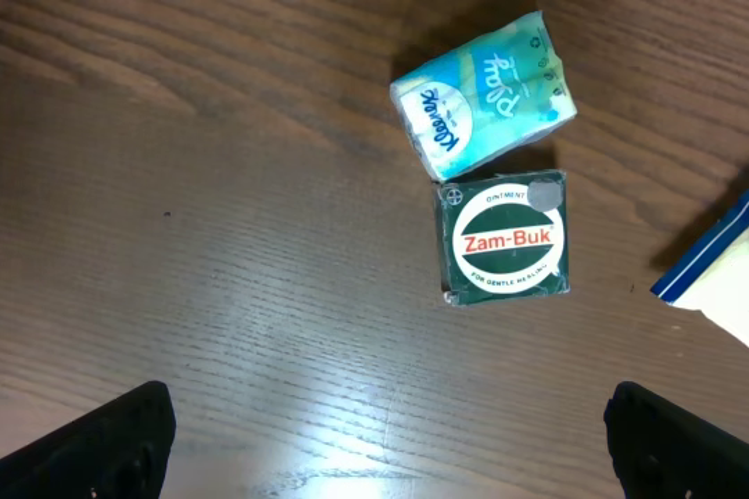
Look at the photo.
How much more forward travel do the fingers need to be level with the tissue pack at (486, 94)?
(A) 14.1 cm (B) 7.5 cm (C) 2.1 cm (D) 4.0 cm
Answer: A
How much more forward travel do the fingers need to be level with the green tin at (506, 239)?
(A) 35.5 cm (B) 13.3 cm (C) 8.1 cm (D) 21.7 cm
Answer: B
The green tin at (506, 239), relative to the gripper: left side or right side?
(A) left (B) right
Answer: B
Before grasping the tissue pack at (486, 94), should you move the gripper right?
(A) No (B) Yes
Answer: B
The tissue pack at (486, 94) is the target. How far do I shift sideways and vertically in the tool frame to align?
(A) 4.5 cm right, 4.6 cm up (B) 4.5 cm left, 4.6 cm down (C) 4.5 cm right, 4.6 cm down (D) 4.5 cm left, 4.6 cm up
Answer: A
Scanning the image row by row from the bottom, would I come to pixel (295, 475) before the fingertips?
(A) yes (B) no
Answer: A
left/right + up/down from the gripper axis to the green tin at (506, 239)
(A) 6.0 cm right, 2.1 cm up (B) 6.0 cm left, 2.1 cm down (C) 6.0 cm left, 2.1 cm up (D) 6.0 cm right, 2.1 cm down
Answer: D
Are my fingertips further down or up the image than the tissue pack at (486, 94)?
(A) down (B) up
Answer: A
